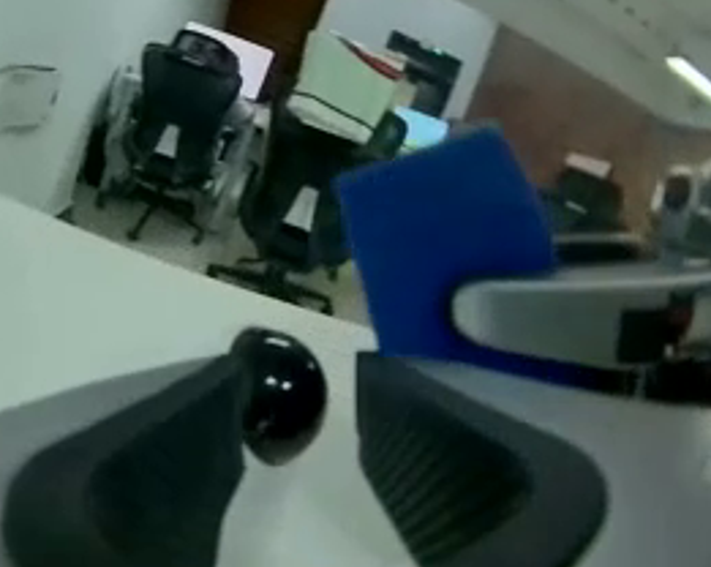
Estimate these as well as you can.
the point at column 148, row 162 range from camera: 1752 millimeters
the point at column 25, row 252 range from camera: 311 millimeters
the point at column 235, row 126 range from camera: 1984 millimeters
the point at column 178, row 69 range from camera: 1548 millimeters
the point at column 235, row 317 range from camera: 406 millimeters
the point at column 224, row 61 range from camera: 1640 millimeters
